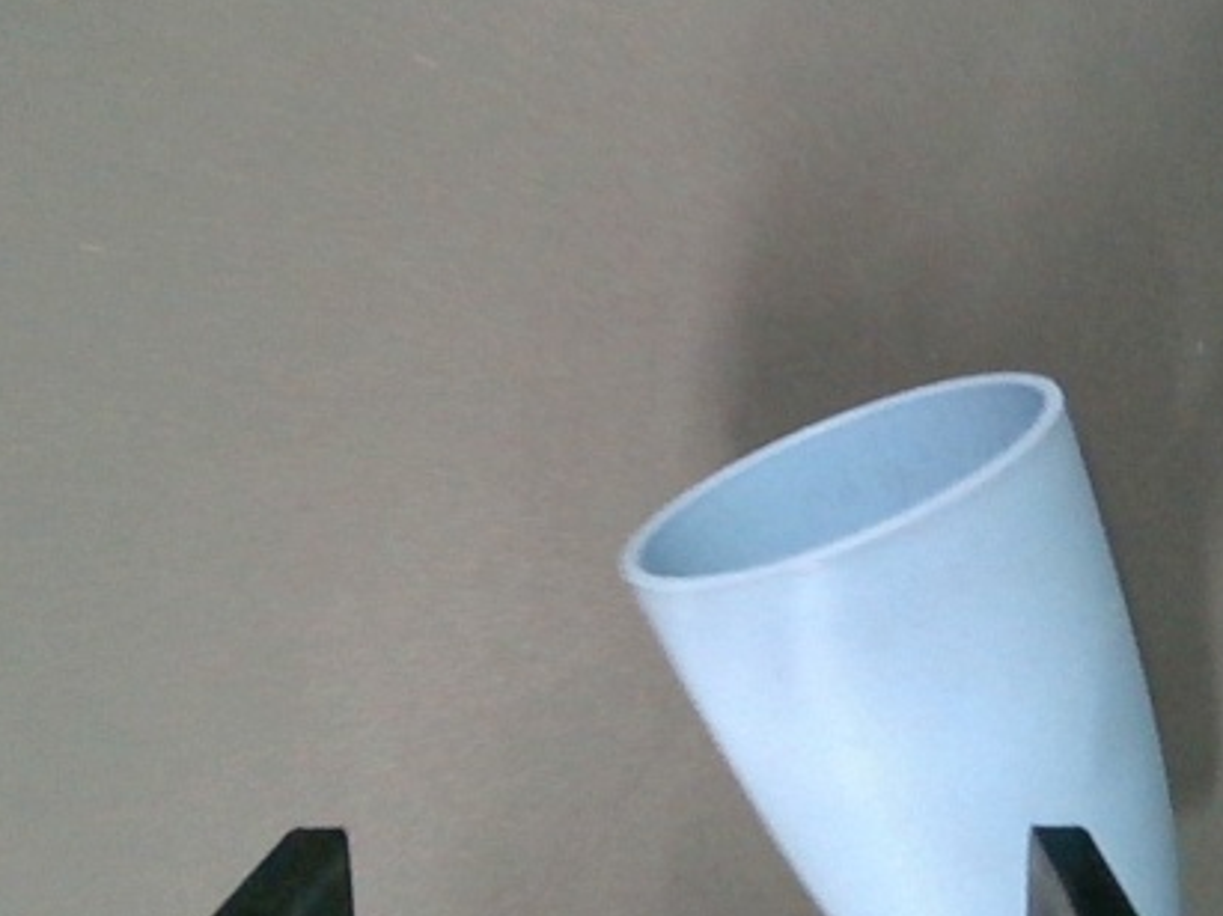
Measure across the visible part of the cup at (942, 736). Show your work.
True size ≈ 6.4 cm
Endpoints: (768, 828), (1131, 637)
Size in the image = √((1131 - 768)² + (828 - 637)²) = 410 px
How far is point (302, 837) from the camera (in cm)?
14.4
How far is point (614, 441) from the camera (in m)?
0.24
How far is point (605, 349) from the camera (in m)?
0.23
